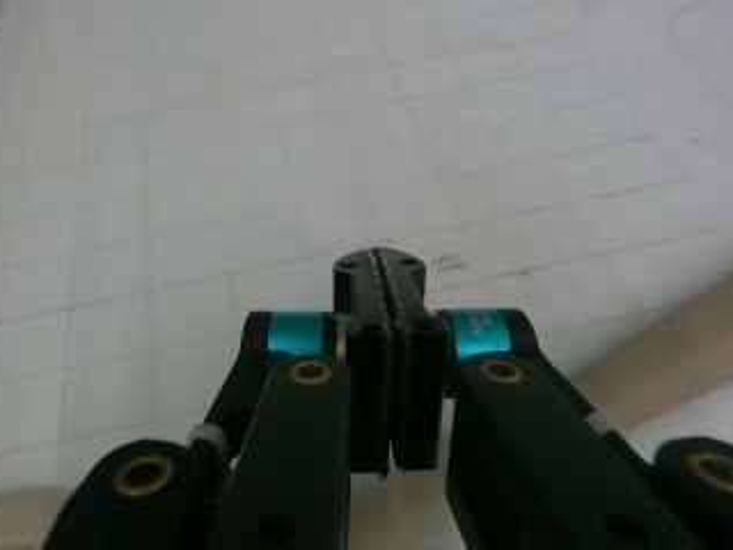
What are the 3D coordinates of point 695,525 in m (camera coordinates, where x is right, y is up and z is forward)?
(0.033, -0.025, 0.053)

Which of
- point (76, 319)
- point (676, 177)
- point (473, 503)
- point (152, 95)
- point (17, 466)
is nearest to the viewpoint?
point (473, 503)

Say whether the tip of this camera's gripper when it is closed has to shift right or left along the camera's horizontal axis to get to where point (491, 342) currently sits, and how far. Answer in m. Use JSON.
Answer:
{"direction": "right", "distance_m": 0.020}

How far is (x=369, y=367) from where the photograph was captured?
2.94 inches

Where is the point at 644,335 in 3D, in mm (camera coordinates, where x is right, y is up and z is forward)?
(71, -16, 135)

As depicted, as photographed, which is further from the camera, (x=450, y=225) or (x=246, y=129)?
(x=246, y=129)

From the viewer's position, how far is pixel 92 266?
0.147m

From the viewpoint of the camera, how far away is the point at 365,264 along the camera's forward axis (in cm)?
9.5

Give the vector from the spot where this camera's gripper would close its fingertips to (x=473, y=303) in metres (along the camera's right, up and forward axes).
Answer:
(0.030, -0.002, 0.027)

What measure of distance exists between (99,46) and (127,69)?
0.078 ft

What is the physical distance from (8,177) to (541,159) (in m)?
0.184

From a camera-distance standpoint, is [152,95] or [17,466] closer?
[17,466]

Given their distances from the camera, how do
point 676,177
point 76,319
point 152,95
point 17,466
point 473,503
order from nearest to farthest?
point 473,503 → point 17,466 → point 76,319 → point 676,177 → point 152,95

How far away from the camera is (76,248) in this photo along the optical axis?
0.150 m

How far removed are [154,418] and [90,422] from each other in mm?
17

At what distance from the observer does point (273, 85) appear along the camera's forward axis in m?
0.188

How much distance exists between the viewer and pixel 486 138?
0.172 m

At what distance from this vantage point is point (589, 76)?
0.616 ft

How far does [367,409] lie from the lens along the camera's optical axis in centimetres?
7.5

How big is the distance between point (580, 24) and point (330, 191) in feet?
0.418

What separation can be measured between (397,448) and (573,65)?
0.169 m

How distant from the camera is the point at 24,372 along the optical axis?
0.129 m

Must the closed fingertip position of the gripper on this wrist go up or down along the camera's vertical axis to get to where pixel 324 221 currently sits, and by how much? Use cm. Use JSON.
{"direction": "up", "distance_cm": 2.3}

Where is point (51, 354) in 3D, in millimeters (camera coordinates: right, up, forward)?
(-88, -22, 132)

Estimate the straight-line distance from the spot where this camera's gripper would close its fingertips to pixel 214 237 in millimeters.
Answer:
63

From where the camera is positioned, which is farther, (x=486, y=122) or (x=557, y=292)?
(x=486, y=122)

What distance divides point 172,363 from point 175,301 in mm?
19
